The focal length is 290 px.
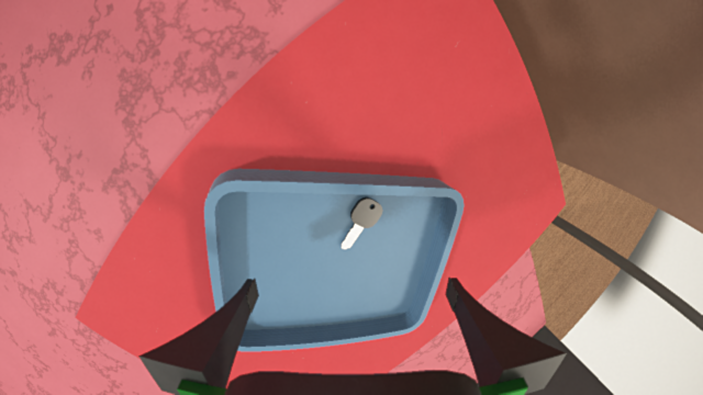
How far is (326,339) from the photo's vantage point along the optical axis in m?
0.212

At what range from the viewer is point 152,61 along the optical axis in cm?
12.3

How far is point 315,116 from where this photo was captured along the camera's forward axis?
164 millimetres

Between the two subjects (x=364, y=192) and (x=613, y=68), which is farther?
(x=613, y=68)

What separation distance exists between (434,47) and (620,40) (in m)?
0.399

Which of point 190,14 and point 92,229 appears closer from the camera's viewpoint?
point 190,14

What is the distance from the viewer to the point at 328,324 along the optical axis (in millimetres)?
228

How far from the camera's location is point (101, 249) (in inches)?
5.92

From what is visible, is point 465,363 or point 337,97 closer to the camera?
point 337,97

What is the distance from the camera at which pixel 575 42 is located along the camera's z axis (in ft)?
1.164

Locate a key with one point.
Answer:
(361, 218)

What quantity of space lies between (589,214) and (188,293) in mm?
2782

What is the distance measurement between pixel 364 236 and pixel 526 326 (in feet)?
1.222

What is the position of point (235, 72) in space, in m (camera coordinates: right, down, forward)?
(-0.064, -0.068, 0.142)

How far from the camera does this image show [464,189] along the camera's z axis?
0.716 ft

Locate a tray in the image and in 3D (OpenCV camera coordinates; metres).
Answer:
(313, 259), at (-0.026, 0.043, 0.198)

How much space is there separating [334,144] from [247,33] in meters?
0.083

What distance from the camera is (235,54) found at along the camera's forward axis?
0.452 ft

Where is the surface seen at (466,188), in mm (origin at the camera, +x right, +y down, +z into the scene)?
(90, -7, 219)
